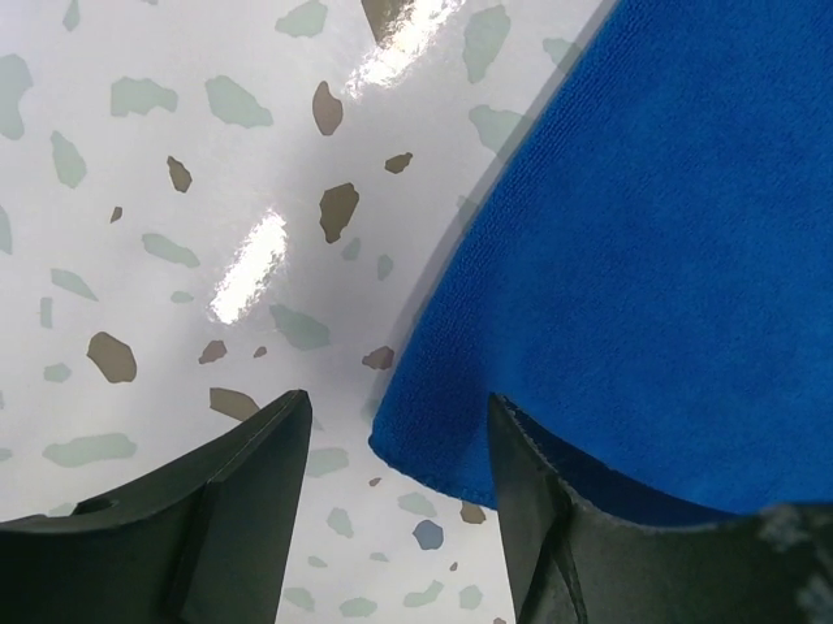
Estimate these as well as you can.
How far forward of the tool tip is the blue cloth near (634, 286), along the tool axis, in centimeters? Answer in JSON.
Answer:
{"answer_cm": 3.8}
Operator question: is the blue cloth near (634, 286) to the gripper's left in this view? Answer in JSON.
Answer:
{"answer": false}
